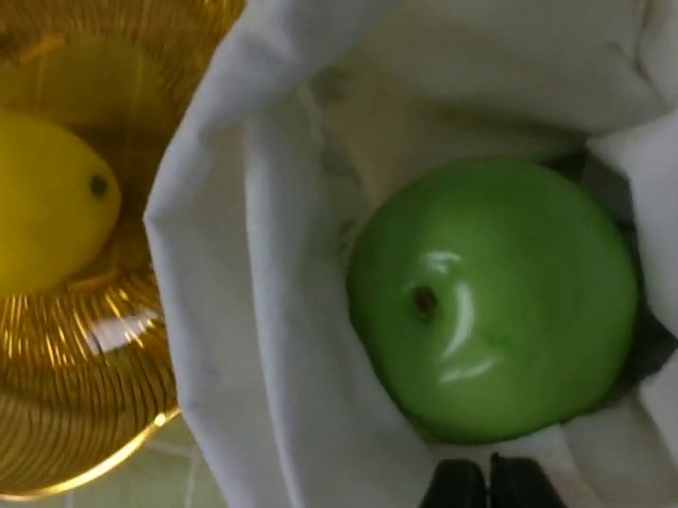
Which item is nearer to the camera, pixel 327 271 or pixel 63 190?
pixel 327 271

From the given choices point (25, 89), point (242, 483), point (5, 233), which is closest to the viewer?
point (242, 483)

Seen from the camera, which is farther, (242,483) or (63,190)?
(63,190)

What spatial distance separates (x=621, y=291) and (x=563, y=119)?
0.062 metres

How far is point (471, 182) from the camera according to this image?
0.217 meters

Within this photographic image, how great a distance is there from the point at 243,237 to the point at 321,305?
0.079ft

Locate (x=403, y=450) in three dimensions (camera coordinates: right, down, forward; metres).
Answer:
(0.016, 0.049, 0.209)

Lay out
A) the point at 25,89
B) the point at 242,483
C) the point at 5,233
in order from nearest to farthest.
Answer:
the point at 242,483 → the point at 5,233 → the point at 25,89

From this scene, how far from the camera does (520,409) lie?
0.201 meters

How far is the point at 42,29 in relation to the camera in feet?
1.198

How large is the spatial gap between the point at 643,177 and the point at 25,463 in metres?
0.236

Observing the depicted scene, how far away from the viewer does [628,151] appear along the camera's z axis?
237 millimetres

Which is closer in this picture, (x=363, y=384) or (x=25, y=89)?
(x=363, y=384)

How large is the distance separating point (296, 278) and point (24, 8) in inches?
8.86

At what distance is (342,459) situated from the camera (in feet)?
0.659

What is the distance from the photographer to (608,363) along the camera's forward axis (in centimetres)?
20.9

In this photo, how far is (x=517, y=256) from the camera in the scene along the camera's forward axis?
203 millimetres

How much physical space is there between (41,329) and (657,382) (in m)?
0.243

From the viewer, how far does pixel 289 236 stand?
0.200m

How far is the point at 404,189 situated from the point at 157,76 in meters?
0.152

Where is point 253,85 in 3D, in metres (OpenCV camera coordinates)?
(-0.017, -0.035, 0.185)

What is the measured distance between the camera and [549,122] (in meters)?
0.253

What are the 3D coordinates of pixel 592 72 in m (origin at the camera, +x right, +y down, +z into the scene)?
(0.073, -0.053, 0.244)
